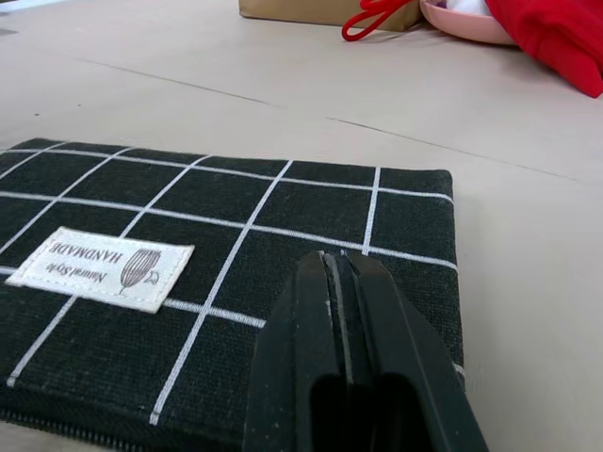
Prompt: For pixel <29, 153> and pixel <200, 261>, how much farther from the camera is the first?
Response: 6.8 cm

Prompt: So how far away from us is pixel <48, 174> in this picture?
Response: 17.5 cm

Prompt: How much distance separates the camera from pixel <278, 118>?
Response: 26.2 cm

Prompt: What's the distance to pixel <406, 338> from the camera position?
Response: 6.2 cm

